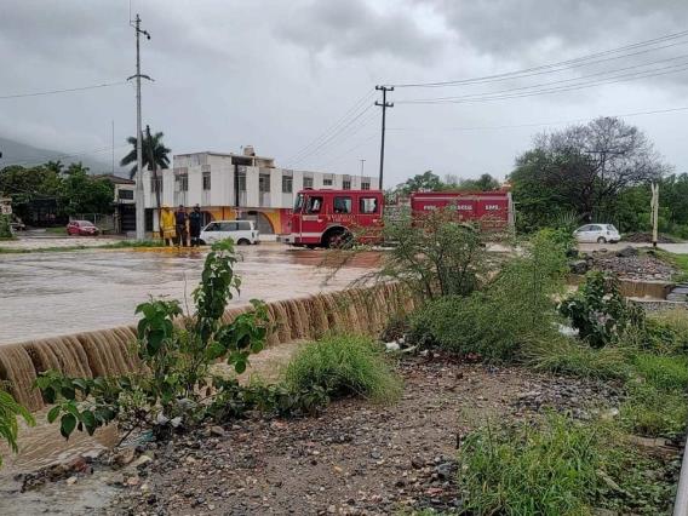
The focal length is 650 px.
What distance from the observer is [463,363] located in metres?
7.21

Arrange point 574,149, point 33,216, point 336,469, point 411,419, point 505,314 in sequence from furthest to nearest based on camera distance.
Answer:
point 33,216
point 574,149
point 505,314
point 411,419
point 336,469

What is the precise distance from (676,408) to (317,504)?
3552mm

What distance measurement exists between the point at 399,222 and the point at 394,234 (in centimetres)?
16

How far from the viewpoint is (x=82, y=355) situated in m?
7.30

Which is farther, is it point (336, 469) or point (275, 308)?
point (275, 308)

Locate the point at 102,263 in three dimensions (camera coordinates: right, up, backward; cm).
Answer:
(-751, -17, -2023)

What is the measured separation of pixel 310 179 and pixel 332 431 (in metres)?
56.2

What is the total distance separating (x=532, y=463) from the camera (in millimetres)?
3590

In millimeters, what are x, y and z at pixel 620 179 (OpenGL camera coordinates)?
(23988, 6771, -56407)

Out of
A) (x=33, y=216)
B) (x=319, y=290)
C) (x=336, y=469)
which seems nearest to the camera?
(x=336, y=469)

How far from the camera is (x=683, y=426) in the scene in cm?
515

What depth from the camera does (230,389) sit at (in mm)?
5629

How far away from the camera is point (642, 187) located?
62.7 meters

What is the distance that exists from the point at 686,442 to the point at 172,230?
110 ft

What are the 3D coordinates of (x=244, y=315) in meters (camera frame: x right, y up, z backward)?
(-0.82, -0.47, -5.36)

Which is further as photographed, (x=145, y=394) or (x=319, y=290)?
(x=319, y=290)

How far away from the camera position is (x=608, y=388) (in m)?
6.28

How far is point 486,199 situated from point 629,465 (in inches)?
929

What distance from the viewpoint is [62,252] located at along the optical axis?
26.5 metres

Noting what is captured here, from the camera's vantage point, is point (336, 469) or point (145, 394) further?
point (145, 394)

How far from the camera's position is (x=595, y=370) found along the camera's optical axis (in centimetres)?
668

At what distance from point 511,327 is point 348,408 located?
256cm
